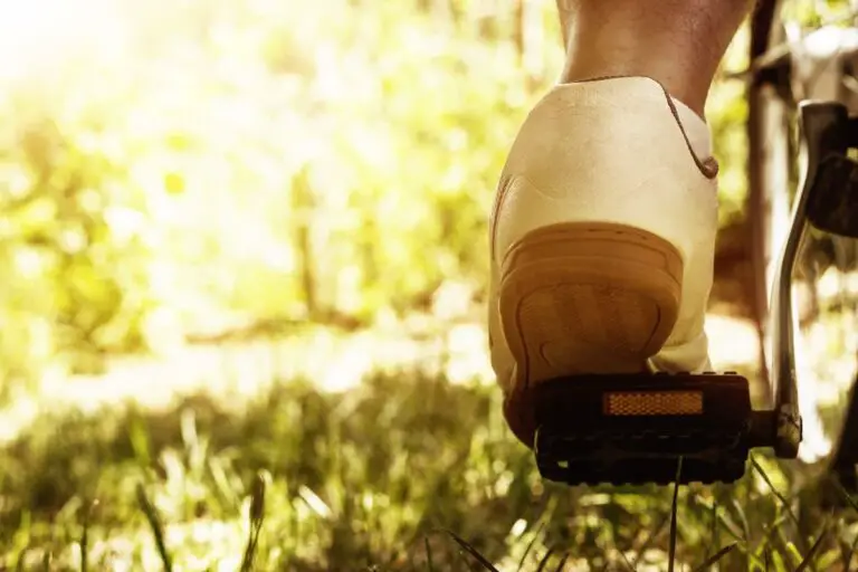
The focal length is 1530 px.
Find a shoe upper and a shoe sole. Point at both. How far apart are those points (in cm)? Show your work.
Shoe upper: at (617, 187), depth ≈ 63.9 cm
Shoe sole: at (584, 305), depth ≈ 63.0 cm
Difference in the image plane ≈ 5.1 cm
Depth difference = 63.9 − 63.0 = 0.9 cm
Distance = √(difference in the image plane² + depth difference²) = √(5.1² + 0.9²) = 5.2 cm
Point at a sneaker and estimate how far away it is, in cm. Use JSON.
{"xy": [600, 241], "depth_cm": 63.1}
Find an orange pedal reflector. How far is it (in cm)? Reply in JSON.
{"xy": [652, 403], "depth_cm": 63.5}
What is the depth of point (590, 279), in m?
0.623
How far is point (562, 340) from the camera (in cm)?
64.6
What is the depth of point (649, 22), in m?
0.675
